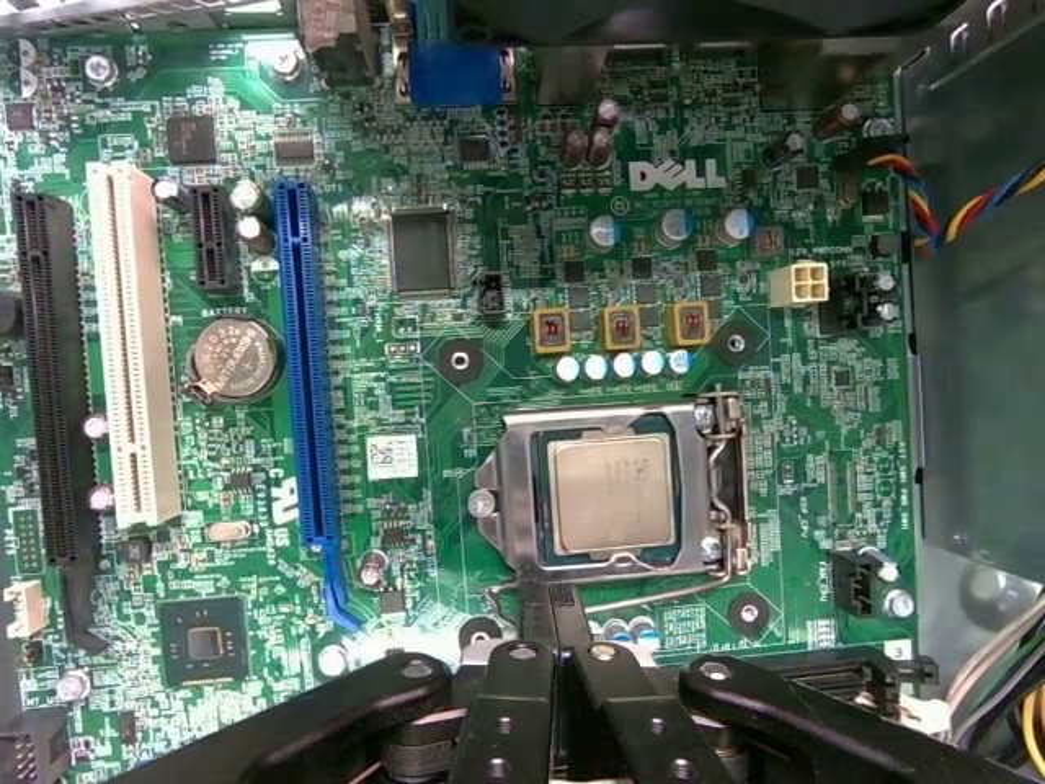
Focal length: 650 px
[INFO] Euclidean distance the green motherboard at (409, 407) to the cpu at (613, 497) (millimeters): 59
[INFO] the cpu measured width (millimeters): 32
